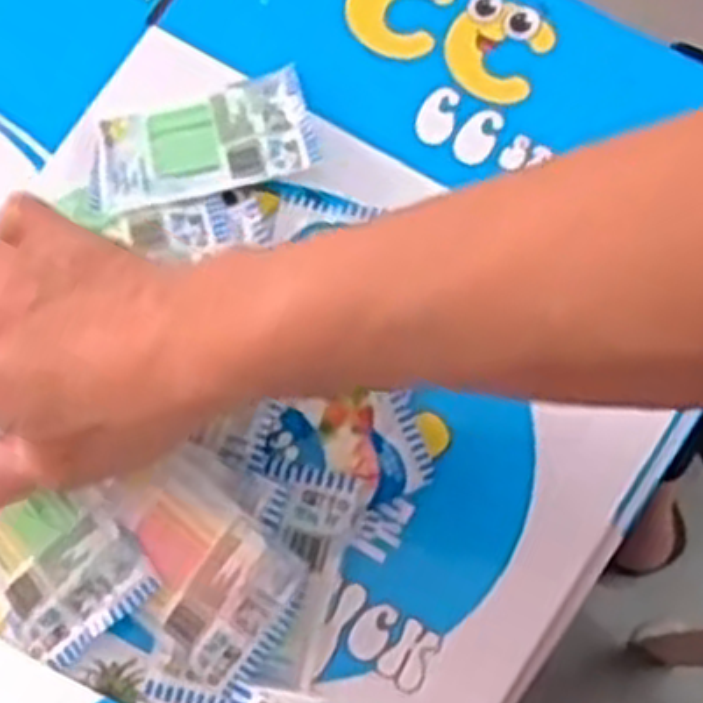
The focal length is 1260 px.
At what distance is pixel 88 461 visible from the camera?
0.431 metres

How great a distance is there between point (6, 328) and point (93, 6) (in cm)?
22.7

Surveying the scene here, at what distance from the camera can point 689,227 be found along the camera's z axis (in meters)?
0.350

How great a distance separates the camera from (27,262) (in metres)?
0.454

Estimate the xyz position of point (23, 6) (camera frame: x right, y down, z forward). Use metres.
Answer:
(-0.154, -0.162, 0.600)

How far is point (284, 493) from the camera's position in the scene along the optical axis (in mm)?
492

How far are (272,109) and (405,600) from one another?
0.260 m

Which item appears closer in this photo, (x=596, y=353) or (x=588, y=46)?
(x=596, y=353)

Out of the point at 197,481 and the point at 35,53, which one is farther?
the point at 35,53

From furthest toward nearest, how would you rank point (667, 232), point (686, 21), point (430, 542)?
point (686, 21) → point (430, 542) → point (667, 232)

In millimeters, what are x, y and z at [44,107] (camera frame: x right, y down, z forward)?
(-141, -112, 584)

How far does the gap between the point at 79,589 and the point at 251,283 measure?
0.163 metres

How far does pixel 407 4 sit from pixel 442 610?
30.1 centimetres

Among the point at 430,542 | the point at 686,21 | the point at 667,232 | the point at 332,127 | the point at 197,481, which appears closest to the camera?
the point at 667,232

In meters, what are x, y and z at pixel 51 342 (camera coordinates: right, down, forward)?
(-0.101, -0.003, 0.424)

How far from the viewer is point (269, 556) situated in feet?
1.570

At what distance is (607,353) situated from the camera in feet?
1.214

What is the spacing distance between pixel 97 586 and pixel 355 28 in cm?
27.9

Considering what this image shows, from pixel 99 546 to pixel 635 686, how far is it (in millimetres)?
669

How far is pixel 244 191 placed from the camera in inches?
21.80

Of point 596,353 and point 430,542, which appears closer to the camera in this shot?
point 596,353

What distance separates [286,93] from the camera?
57.6 centimetres

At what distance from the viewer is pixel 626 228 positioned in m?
0.357
